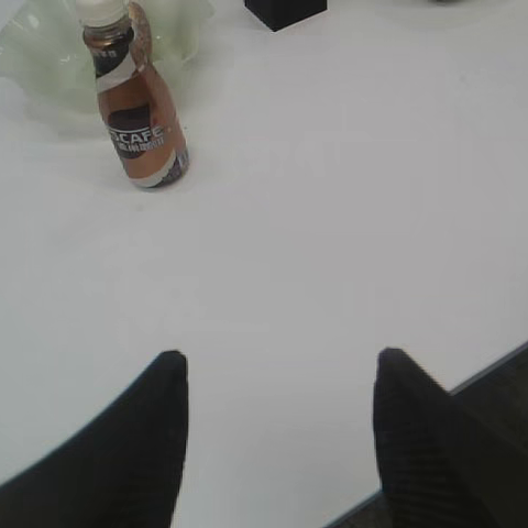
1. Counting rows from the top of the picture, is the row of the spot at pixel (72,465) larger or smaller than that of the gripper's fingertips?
Larger.
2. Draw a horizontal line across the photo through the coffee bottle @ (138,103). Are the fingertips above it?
No.
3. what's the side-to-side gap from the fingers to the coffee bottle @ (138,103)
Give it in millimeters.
Left by 104 mm.
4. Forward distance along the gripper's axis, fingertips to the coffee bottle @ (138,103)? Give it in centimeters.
31.8 cm.
